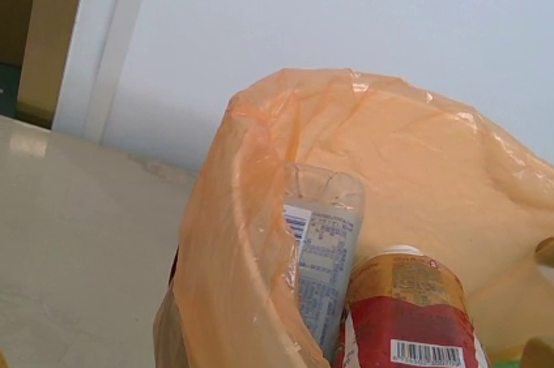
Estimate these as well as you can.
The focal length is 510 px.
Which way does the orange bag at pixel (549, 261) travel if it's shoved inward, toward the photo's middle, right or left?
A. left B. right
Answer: A
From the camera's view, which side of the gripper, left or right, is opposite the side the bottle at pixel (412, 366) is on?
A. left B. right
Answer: A
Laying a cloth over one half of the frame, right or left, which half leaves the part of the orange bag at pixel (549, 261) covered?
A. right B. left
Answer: A
